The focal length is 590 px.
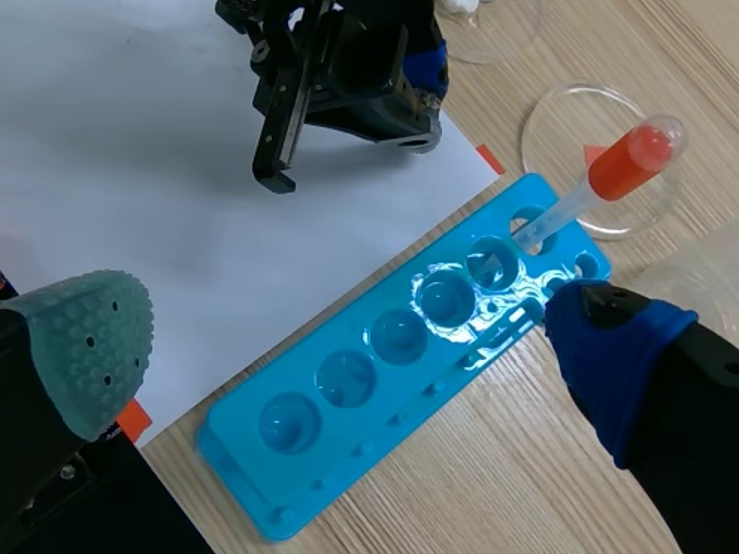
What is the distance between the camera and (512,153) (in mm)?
310

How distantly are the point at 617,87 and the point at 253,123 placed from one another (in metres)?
0.212

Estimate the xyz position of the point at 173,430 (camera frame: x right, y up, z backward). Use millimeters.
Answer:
(-80, -63, -242)

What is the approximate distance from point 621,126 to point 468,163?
0.102 metres

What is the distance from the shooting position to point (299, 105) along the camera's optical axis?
0.202m

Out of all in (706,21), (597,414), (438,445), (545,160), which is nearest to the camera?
(597,414)

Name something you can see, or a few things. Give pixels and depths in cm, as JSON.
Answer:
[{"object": "blue rack", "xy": [397, 380], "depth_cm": 22.0}]

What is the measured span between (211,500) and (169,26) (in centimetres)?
22.2

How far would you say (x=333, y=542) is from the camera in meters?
0.241

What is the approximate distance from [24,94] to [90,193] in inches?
2.17

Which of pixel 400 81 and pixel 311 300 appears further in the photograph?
pixel 311 300

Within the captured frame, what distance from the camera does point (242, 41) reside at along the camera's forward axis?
0.297 meters

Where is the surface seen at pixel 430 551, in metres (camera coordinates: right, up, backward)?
(0.026, -0.118, -0.247)

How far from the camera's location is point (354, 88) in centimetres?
21.0

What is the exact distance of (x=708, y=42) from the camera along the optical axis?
0.362 metres

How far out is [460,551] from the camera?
0.819 feet

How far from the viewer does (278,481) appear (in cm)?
20.8

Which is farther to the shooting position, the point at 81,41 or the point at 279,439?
the point at 81,41
